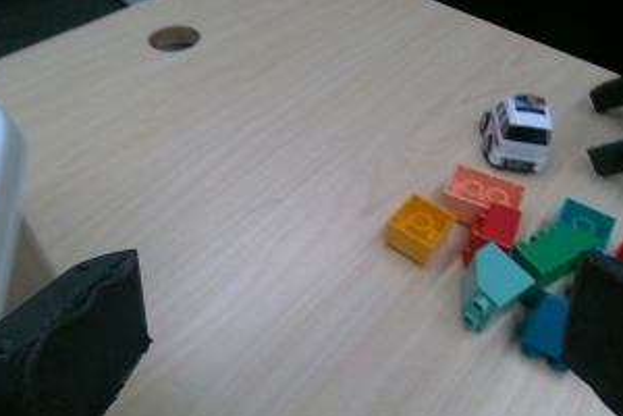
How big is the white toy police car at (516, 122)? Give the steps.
Real size ≈ 5.2 cm
Endpoints: (516, 96), (516, 169)
Apparent size = 169 - 96 = 73 px
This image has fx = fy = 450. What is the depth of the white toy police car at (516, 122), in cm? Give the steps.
Distance from the camera = focal length · real size / apparent size = 450 · 5.2 / 73 = 32.1 cm
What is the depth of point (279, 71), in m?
0.407
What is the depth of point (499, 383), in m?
0.239
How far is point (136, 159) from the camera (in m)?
0.334
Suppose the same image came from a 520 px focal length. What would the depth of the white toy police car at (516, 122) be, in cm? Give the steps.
Distance from the camera = focal length · real size / apparent size = 520 · 5.2 / 73 = 37.0 cm
